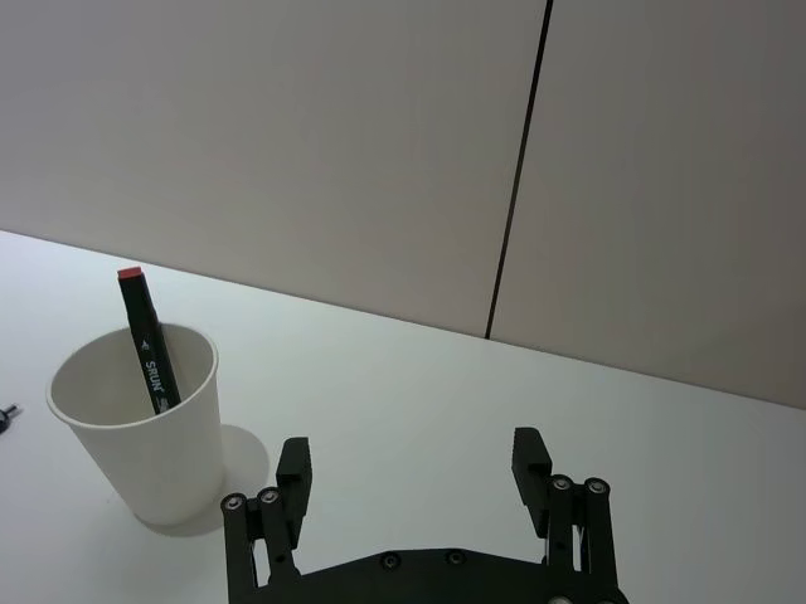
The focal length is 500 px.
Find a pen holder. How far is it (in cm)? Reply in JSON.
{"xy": [160, 459], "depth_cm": 27.6}
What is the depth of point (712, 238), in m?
0.382
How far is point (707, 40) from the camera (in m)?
0.313
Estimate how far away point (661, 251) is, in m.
0.400
